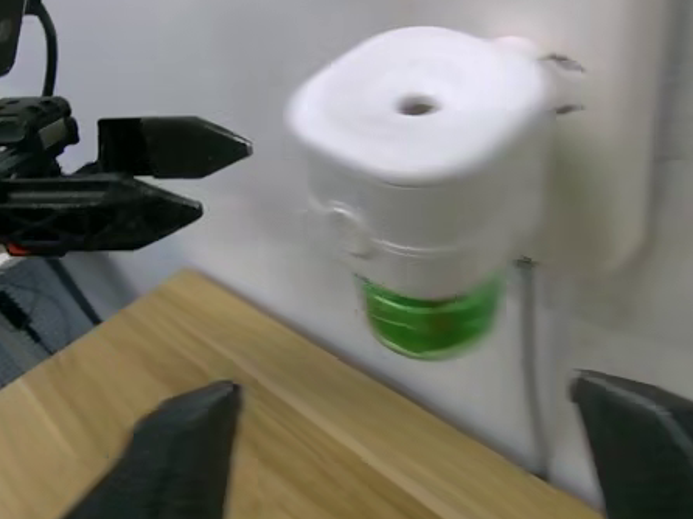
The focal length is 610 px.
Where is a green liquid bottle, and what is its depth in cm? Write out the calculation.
Location: (424, 330)
Opposite edges: (368, 320), (494, 316)
Apparent size = √((494 − 368)² + (320 − 316)²) = 126 px
True size ≈ 3.8 cm
Distance = focal length × true size ÷ apparent size = 610 × 3.8 ÷ 126 = 18.4 cm
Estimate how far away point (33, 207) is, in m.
0.239
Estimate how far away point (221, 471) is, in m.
0.090
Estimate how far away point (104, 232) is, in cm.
23.8
